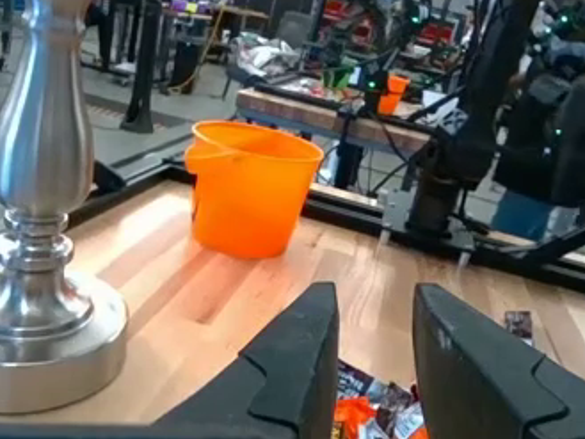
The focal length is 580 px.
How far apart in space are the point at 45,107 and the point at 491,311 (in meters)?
0.502

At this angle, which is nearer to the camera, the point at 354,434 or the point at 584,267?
the point at 354,434

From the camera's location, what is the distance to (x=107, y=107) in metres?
5.192

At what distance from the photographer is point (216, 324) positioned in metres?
0.494

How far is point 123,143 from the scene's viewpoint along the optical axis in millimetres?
4449

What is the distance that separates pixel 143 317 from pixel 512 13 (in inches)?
20.50

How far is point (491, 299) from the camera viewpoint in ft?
2.204

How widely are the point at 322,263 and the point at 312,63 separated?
6.173 feet

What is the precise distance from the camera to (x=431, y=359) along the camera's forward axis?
90 millimetres

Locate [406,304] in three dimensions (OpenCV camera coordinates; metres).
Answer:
(0.121, 0.090, 0.605)

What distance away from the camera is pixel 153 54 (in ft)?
16.167

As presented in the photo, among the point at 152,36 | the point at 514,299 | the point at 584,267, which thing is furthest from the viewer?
the point at 152,36

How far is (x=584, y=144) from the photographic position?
1.623ft

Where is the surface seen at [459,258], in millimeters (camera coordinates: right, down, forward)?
(229, 53, 776)

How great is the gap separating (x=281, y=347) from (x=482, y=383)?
0.027m

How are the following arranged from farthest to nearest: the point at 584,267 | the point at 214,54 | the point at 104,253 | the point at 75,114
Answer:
the point at 214,54 > the point at 584,267 > the point at 104,253 > the point at 75,114

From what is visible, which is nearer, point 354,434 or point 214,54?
point 354,434

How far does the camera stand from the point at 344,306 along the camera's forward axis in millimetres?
572

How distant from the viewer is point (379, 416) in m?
0.375

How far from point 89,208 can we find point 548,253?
60.0 cm

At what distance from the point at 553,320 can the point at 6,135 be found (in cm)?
58.0

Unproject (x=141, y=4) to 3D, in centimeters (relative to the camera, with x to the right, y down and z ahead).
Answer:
(-129.9, -186.1, 503.1)

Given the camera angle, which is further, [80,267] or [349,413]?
[80,267]
